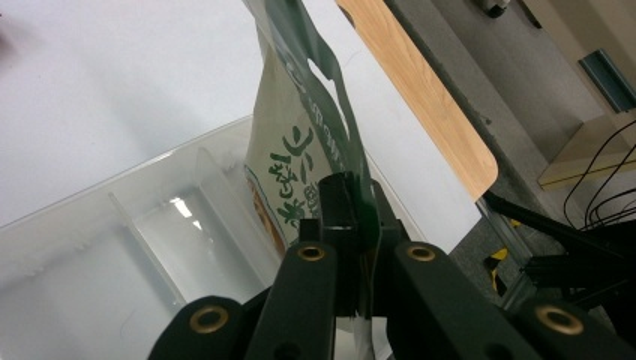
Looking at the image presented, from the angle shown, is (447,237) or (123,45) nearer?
(123,45)

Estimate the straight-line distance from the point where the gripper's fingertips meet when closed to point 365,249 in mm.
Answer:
33

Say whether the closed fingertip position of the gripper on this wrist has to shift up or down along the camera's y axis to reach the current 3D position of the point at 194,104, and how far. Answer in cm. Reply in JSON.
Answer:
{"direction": "up", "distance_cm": 6.6}

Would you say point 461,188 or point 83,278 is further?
point 461,188

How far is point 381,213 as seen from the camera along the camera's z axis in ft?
0.274

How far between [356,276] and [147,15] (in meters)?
0.267

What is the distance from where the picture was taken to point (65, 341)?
17.8cm

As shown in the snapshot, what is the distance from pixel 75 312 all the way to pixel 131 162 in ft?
0.308

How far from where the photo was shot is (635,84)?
0.966 metres

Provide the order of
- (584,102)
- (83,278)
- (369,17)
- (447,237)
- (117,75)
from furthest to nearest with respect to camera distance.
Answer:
(584,102) > (369,17) > (447,237) > (117,75) > (83,278)

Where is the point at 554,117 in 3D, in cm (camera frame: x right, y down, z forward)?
(110.2, -29.1, 149.5)

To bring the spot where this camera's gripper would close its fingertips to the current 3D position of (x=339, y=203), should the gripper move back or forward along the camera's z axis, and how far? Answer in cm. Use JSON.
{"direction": "back", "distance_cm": 2.1}

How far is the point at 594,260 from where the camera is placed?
3.059 feet

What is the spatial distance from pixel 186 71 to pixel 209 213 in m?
0.113

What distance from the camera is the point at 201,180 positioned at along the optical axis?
220 mm

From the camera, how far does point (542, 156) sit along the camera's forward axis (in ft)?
4.524

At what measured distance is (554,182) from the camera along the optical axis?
1.248m

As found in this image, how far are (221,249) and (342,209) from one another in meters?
0.158

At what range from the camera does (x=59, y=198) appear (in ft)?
0.641

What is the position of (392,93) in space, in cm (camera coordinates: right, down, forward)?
(7.6, -8.7, 32.5)

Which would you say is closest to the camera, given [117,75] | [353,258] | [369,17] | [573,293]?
[353,258]

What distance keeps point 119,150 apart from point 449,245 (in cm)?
27.7

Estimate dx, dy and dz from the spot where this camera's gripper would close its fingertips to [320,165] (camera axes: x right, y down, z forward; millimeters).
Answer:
(-8, -13, 4)

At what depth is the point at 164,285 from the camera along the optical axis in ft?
0.669

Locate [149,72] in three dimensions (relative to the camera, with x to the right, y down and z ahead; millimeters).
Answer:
(-123, -79, 238)

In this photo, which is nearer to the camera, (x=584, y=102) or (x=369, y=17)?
(x=369, y=17)

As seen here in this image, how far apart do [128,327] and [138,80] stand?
6.54 inches
